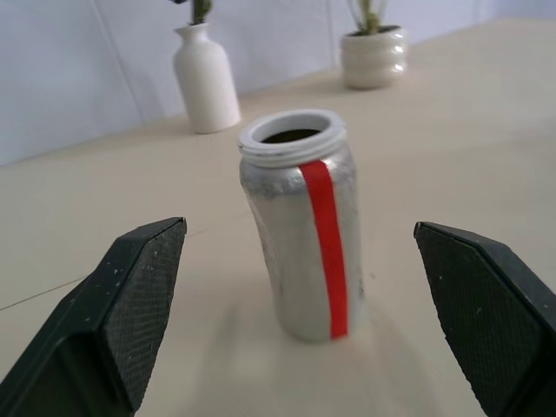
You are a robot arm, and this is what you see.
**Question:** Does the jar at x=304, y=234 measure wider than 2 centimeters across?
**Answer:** Yes

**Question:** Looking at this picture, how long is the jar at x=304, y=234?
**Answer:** Approximately 11.8 centimeters

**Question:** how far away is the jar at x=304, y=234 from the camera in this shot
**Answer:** Approximately 14.4 centimeters

